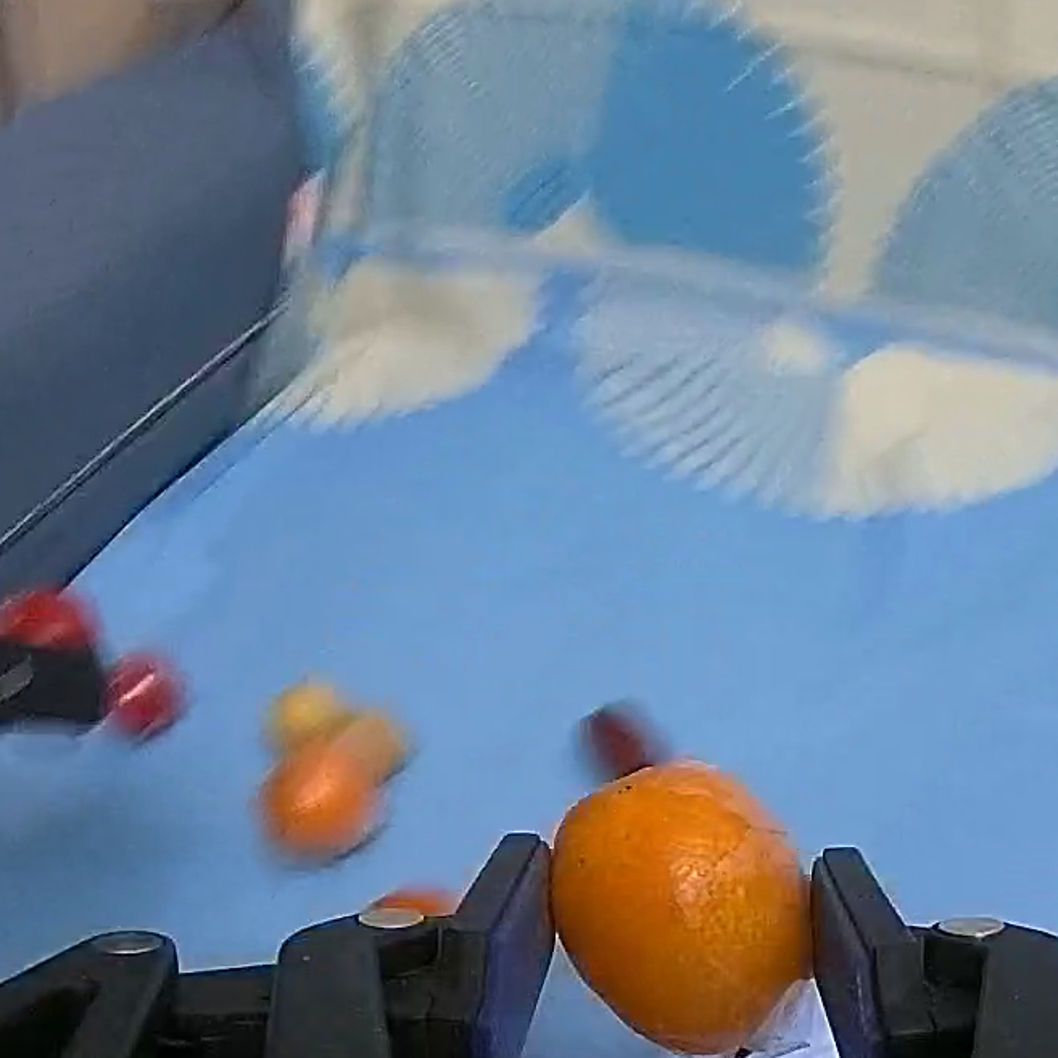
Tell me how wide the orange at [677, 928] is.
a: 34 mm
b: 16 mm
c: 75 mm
a
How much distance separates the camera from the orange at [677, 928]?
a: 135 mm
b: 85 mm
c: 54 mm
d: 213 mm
a
